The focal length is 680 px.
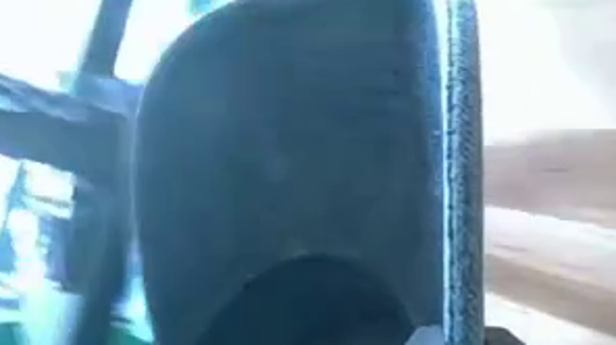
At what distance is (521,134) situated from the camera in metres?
0.35

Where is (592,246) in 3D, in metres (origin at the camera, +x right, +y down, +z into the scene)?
(0.127, 0.033, 0.287)

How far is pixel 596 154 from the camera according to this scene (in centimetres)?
30.1

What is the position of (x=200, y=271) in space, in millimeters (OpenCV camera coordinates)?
(-28, 27, 184)

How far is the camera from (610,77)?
307 mm

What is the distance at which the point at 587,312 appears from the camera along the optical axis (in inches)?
10.94

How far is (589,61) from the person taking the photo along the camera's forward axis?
32.4 centimetres

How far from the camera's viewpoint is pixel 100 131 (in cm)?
50.6

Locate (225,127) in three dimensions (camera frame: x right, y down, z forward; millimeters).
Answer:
(-19, -11, 174)

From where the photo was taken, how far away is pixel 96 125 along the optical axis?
0.51 meters

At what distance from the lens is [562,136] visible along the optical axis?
1.065 ft

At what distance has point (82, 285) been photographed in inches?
38.56

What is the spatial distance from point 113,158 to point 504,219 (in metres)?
0.29

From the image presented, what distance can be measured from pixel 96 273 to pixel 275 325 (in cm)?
84.6
